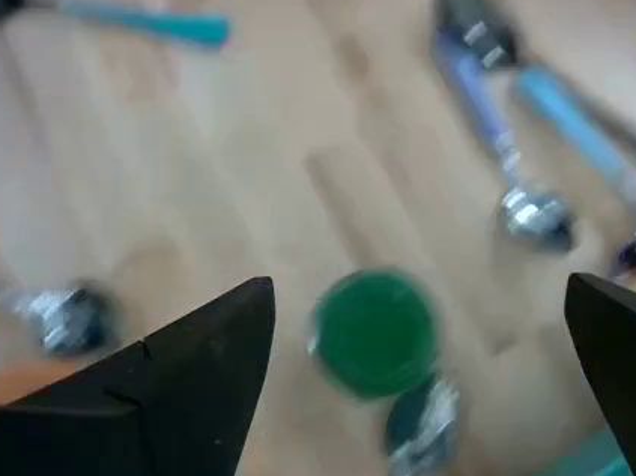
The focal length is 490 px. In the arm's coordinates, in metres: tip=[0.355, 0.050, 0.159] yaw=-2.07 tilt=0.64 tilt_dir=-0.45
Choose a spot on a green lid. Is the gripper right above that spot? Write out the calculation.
Green lid: pixel (376, 332)
Going straight down, the gripper lands at: (423, 321)
Error right in the image ≈ -0.016 m
Error up in the image ≈ -0.003 m
Image right, in the arm's axes = (cos(yaw), sin(yaw)) = (cos(-2.07), sin(-2.07)) = (-0.479, -0.878)
Image up, in the arm's axes = (-sin(yaw), cos(yaw)) = (0.878, -0.479)
Move = error right · image right + error up · image up = -0.016 · (-0.479, -0.878) + (-0.003) · (0.878, -0.479) = (0.005, 0.015) m
Target = tip + move = (0.355, 0.050) + (0.005, 0.015) = (0.360, 0.065) m
Distance to move = √(0.005² + 0.015²) = 0.016 m
Lined up (within 0.02 m)? 0.016 < 0.02, so yes
